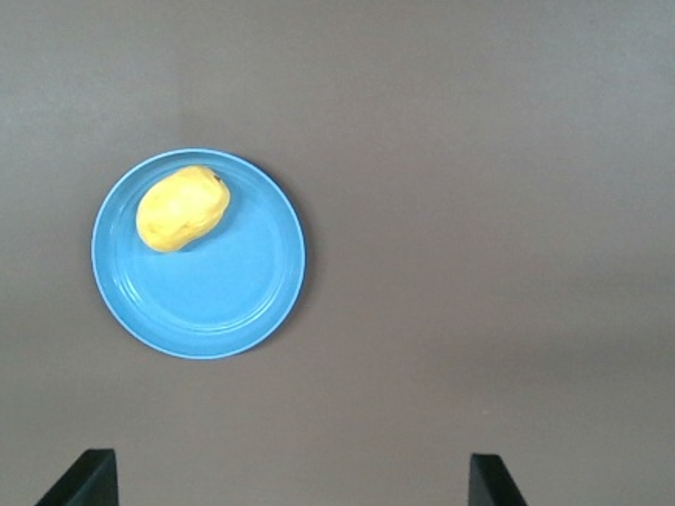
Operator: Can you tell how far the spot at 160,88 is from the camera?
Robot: Roughly 0.556 meters.
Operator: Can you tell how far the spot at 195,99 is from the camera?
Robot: Roughly 0.557 meters.
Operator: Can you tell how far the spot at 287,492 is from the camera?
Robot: Roughly 0.612 meters.
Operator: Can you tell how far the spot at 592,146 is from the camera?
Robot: Roughly 0.557 meters.
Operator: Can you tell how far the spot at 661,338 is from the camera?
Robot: Roughly 0.582 meters.
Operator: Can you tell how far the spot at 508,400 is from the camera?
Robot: Roughly 0.594 meters.
